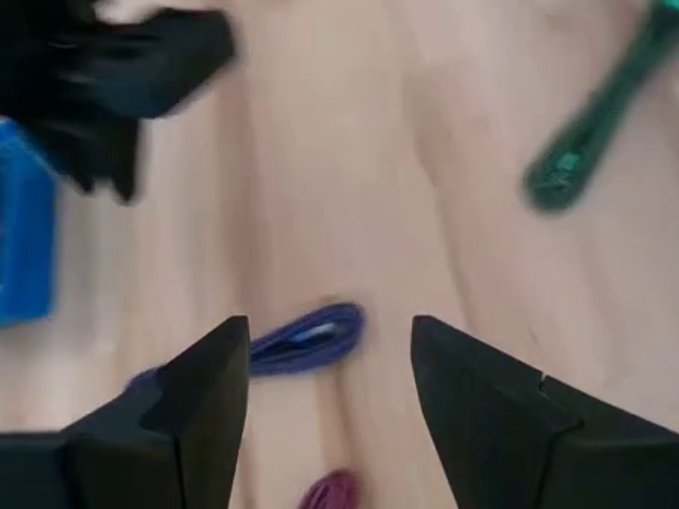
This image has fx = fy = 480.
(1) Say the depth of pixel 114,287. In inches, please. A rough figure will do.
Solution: 13 inches
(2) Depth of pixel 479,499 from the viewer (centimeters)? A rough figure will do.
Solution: 8 centimeters
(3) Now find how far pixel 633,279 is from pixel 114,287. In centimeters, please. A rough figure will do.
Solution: 32 centimeters
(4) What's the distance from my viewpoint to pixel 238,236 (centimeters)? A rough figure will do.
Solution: 32 centimeters
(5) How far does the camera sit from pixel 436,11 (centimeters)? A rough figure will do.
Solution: 34 centimeters
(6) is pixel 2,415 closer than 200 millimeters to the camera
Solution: no
